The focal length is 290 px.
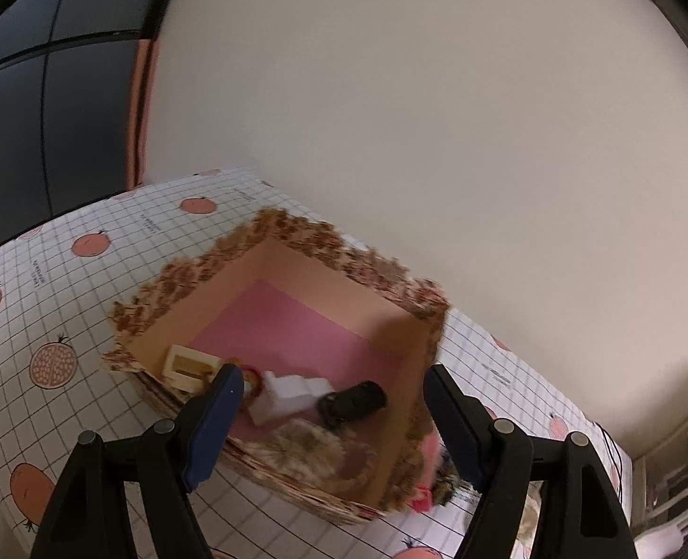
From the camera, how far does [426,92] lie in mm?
434

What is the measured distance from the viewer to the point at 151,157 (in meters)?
1.046

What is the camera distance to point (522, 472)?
5.0 centimetres

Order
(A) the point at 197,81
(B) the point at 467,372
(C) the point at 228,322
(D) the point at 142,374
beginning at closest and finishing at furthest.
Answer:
(D) the point at 142,374, (C) the point at 228,322, (B) the point at 467,372, (A) the point at 197,81

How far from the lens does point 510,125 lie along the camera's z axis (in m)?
0.382

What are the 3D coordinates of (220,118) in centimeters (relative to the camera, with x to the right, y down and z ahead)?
(-37.2, -49.9, 72.7)

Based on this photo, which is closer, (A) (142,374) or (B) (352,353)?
(A) (142,374)

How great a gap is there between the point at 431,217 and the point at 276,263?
320mm

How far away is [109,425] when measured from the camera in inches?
6.78

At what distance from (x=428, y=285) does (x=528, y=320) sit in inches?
13.19

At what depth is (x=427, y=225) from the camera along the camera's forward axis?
0.538m

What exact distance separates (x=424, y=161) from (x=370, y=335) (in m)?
0.341

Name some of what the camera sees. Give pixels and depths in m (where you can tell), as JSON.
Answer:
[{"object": "cream block", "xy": [187, 367], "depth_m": 0.230}, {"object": "worktop", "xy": [51, 270]}, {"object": "beige knit", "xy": [313, 444], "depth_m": 0.209}, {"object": "dark car", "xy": [354, 400], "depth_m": 0.267}, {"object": "box", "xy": [333, 270], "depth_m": 0.336}]

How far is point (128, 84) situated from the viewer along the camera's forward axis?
0.764m

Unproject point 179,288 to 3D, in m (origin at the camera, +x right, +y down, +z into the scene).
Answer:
(-0.140, 0.007, 0.217)

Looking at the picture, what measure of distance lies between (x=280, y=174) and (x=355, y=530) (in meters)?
0.720

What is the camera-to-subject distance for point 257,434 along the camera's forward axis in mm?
229

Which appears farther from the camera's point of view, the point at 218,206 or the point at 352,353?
the point at 218,206
